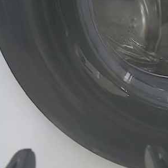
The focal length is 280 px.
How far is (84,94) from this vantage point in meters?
0.363

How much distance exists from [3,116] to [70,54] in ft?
0.502

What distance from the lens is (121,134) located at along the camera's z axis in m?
0.377

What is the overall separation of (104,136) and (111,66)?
0.095 meters

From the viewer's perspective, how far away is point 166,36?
0.367 meters

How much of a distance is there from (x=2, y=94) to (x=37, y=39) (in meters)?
0.115

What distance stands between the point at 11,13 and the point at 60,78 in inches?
3.69

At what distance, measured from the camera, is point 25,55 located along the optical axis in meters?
0.335

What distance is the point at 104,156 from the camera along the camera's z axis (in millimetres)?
394

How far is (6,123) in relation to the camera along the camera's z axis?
42.8 centimetres

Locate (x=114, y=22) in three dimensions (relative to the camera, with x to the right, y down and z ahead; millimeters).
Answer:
(38, -76, 356)

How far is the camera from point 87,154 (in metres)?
0.440

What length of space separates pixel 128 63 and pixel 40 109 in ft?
0.431

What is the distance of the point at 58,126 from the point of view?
383 mm

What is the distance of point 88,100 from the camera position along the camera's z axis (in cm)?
36.5

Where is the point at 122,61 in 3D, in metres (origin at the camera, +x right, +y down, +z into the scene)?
(0.052, -0.030, 0.375)

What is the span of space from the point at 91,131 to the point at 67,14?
0.508ft

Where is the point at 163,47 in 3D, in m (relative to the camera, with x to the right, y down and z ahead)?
(0.106, -0.048, 0.373)
